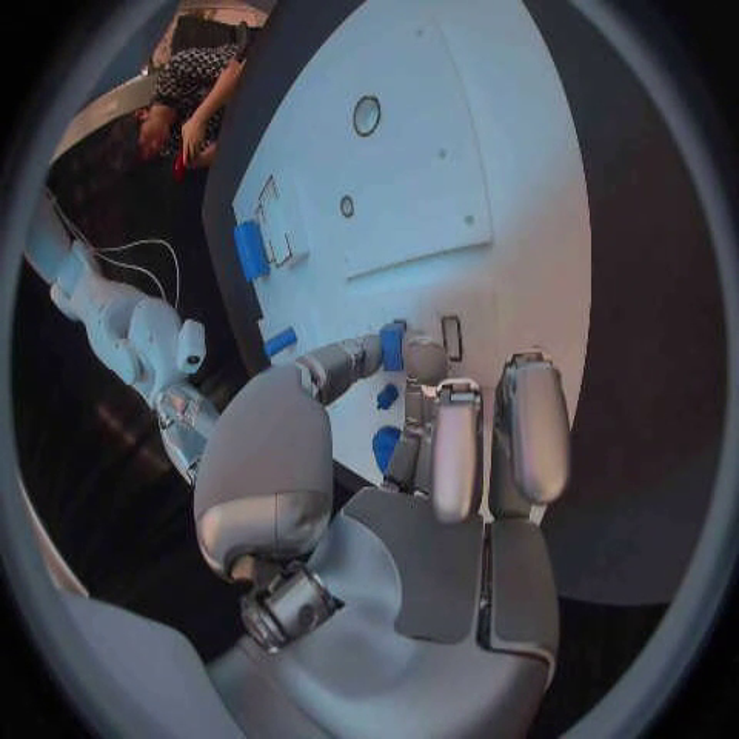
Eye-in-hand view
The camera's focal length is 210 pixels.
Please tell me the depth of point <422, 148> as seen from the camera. 85mm
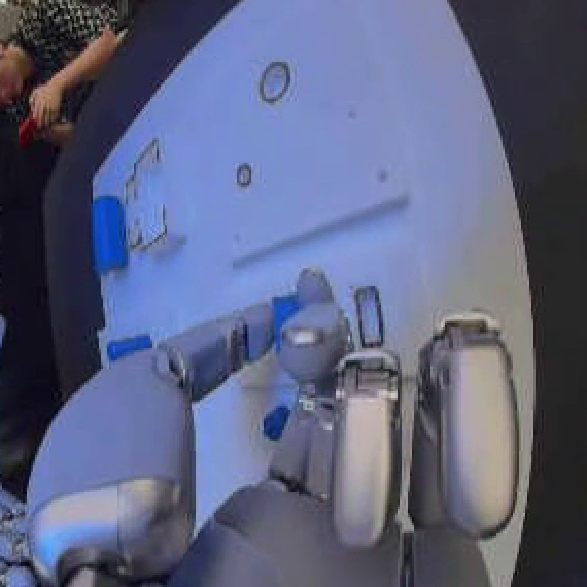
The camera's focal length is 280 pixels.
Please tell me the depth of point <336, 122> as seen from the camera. 138mm
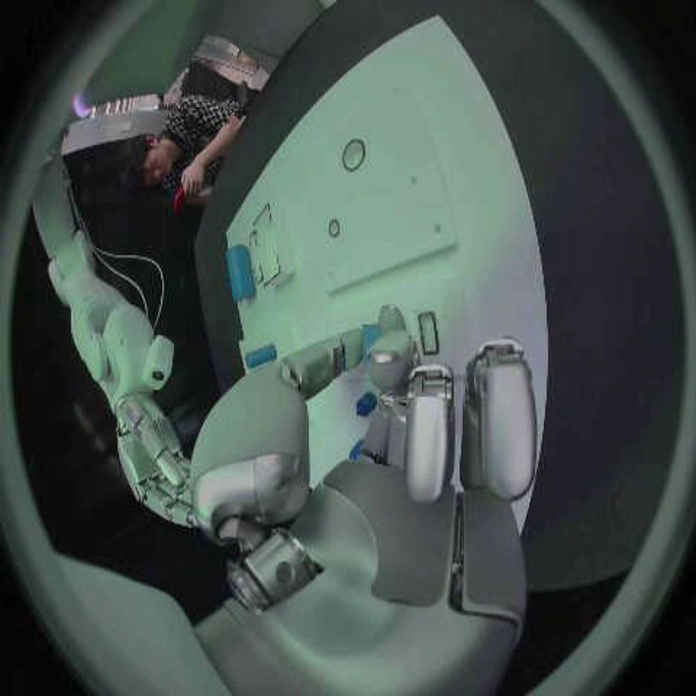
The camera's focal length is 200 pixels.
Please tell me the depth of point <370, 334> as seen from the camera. 131mm
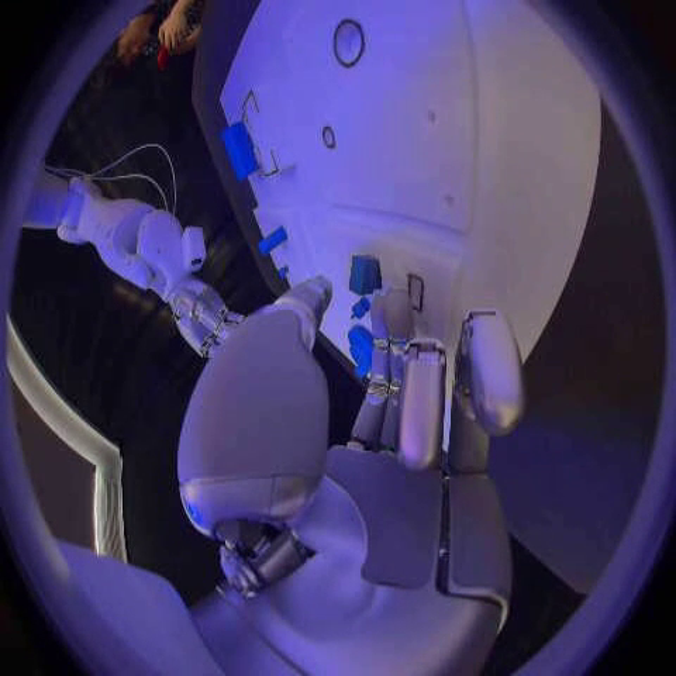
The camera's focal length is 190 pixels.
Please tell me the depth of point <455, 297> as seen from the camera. 100mm
